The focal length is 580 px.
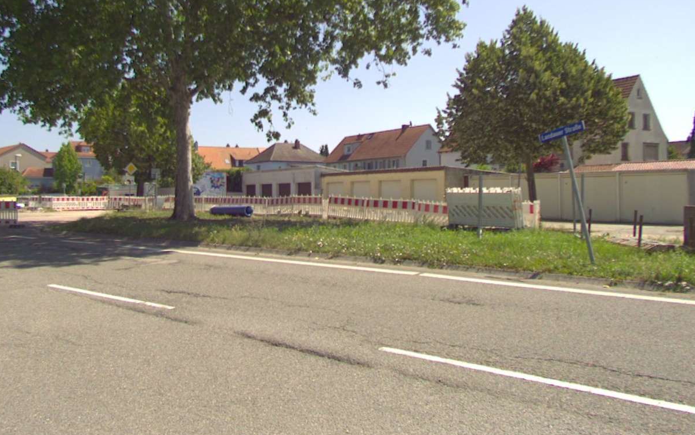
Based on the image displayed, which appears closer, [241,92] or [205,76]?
[205,76]

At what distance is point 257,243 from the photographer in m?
13.3

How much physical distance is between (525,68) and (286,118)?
904 cm

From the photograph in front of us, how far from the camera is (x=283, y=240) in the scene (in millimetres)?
12998

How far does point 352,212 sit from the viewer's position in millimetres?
22215

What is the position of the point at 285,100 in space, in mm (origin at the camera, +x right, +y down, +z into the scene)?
(-2206, -4048, 20324)

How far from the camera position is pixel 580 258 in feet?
31.7

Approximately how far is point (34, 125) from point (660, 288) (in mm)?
24406

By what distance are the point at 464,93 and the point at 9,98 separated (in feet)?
53.4

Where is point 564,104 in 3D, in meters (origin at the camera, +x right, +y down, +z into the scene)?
(7.57, -3.92, 21.45)

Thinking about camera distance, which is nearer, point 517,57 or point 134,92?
point 517,57

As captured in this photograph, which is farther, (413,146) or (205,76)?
(413,146)

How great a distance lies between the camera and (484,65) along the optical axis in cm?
2312

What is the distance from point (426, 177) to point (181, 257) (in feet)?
87.1

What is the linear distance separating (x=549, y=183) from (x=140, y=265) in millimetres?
25729

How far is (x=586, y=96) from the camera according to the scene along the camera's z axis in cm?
2150

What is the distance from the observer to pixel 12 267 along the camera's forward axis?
35.0 ft

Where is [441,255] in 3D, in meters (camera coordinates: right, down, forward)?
(1.62, 0.64, 10.54)

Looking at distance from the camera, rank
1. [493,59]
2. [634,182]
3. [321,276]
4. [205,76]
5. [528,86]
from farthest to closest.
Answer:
[634,182]
[493,59]
[528,86]
[205,76]
[321,276]

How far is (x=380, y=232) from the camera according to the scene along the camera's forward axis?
15.3m

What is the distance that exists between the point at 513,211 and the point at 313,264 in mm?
6872

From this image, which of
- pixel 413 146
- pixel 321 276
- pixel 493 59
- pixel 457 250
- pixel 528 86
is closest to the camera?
pixel 321 276

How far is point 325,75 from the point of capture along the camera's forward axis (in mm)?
23806
